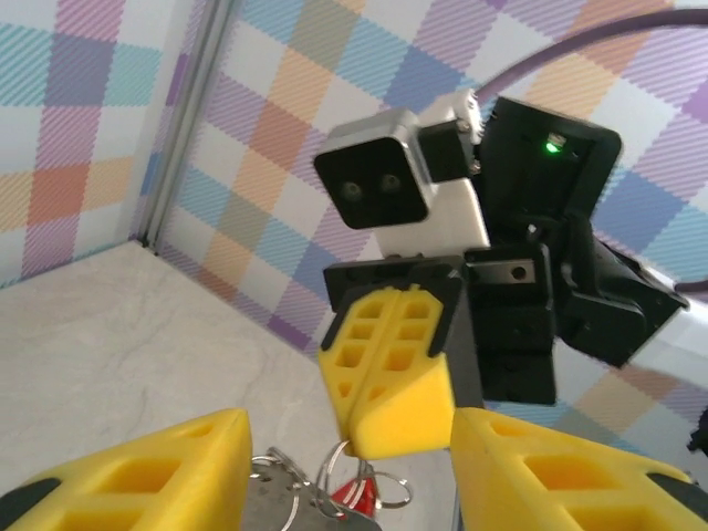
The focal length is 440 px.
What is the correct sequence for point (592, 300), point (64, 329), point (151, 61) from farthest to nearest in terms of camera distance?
1. point (151, 61)
2. point (64, 329)
3. point (592, 300)

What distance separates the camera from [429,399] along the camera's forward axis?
0.454 ft

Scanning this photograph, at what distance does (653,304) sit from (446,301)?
0.540 feet

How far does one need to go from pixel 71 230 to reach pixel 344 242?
0.437 metres

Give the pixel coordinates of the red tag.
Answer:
[356, 500]

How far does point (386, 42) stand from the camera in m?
0.633

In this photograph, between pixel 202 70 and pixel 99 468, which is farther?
pixel 202 70

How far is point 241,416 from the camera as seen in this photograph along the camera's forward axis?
87 millimetres

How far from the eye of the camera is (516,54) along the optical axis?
0.588 metres

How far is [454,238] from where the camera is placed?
0.202m

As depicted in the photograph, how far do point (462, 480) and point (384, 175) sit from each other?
12.1cm

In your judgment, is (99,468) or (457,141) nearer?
(99,468)

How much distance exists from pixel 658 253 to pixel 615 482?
2.261 feet

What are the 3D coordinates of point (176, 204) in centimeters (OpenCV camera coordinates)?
(-33.2, -12.2, 83.9)

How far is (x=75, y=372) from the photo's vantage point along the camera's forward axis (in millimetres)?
542

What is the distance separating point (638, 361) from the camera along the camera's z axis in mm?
270

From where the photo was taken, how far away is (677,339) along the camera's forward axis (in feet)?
0.866

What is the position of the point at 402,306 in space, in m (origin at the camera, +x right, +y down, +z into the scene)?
(0.021, 0.015, 0.169)
